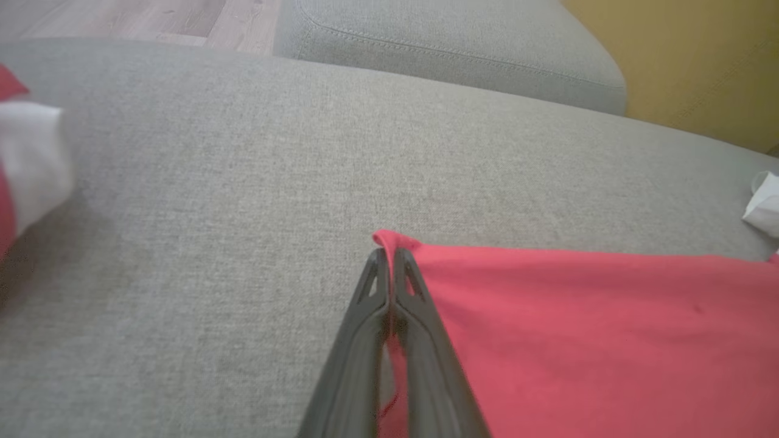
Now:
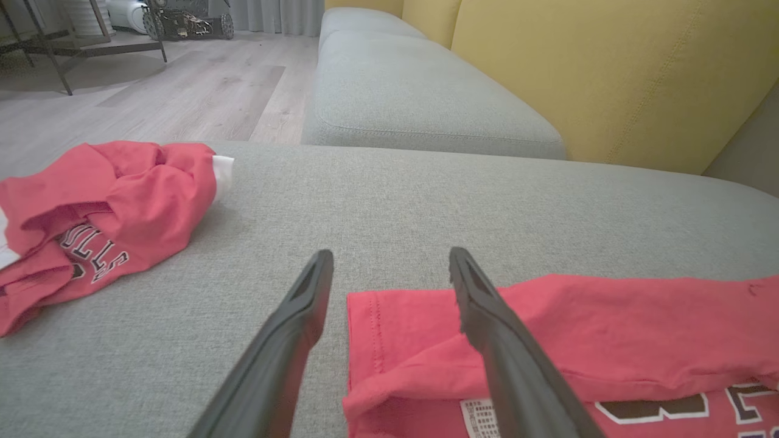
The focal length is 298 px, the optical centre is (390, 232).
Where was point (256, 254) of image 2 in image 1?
[140, 363]
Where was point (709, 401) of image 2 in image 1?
out of view
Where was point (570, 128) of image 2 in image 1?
[636, 70]
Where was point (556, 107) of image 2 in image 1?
[622, 38]
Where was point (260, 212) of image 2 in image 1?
[163, 223]
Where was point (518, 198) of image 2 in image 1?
[638, 203]
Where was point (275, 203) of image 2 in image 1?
[201, 200]
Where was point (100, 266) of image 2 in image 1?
out of view
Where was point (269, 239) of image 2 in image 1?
[177, 311]
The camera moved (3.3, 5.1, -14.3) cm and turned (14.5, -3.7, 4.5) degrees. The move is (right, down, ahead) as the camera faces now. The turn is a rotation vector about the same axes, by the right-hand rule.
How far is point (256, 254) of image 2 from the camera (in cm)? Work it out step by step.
Match in image 1: (140, 363)
Lens distortion: too large to triangulate
Estimated depth ≈ 22.2 cm
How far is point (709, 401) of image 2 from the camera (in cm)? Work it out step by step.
Match in image 1: out of view, so can't triangulate
Estimated depth ≈ 17.0 cm
